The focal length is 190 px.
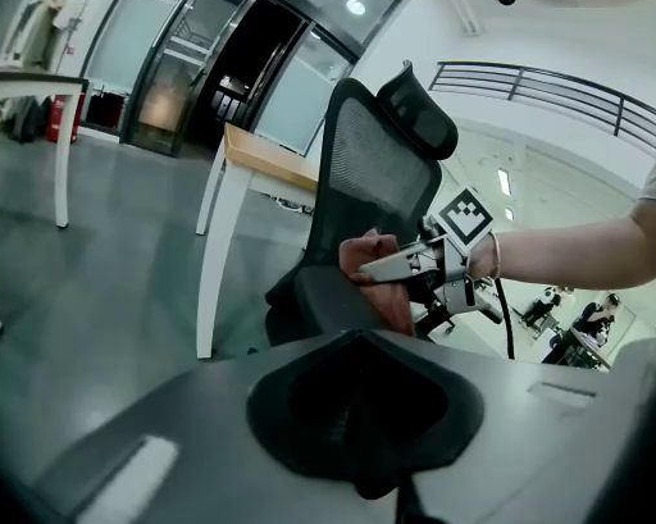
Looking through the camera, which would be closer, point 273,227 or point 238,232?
point 238,232

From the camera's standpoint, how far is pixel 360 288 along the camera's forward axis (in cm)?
25.7

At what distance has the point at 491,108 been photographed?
5.033 ft

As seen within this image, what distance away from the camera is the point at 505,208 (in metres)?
4.204

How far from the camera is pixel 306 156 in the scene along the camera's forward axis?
278.3cm

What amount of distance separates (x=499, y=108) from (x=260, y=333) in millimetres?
3442

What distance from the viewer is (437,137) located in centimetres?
45.9

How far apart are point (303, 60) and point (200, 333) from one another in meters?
3.230

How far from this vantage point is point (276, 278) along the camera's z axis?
4.203ft

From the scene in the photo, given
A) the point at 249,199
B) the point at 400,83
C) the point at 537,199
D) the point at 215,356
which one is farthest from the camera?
the point at 537,199

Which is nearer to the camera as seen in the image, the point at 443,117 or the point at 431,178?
the point at 443,117

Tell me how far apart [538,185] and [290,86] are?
4.591 meters

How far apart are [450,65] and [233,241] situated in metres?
4.346

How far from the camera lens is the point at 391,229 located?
22.24 inches

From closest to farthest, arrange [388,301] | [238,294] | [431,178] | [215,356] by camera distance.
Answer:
[388,301]
[431,178]
[215,356]
[238,294]

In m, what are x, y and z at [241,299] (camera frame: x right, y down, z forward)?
(-0.453, 0.198, 1.004)

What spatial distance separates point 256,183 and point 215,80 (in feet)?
9.309

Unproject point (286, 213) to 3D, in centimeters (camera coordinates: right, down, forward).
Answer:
(-53.0, -60.1, 239.2)

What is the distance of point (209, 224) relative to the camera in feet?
4.460

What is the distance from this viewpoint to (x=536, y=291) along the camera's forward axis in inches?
124.22

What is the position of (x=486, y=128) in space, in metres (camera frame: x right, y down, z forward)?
(2.128, -1.810, 1.744)

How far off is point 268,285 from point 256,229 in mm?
695

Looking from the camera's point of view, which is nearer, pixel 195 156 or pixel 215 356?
pixel 215 356
